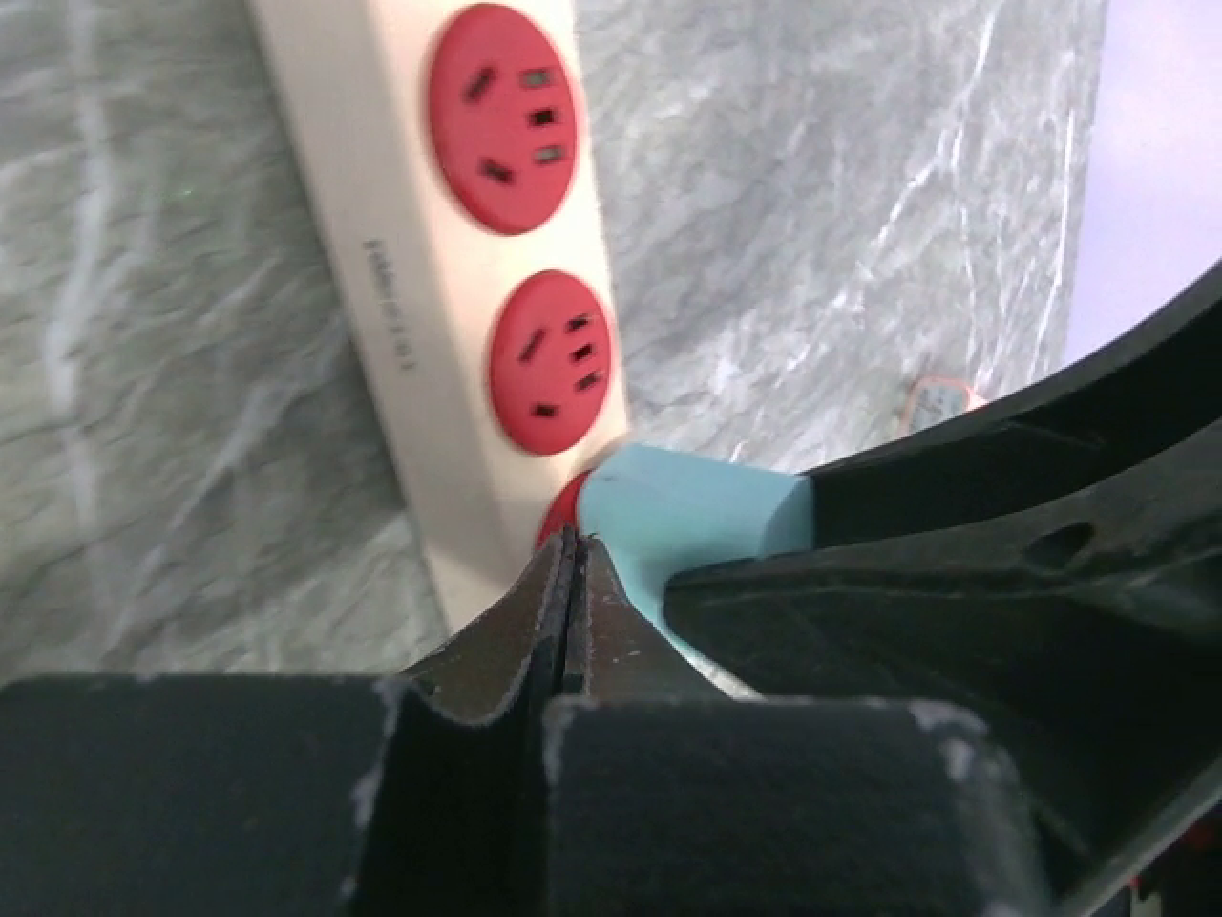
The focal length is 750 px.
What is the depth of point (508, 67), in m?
0.125
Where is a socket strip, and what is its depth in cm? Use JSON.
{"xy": [426, 277], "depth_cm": 12.8}
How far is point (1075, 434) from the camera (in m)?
0.123
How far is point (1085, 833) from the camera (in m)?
0.100
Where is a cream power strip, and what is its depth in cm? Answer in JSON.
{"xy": [434, 113], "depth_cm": 11.7}
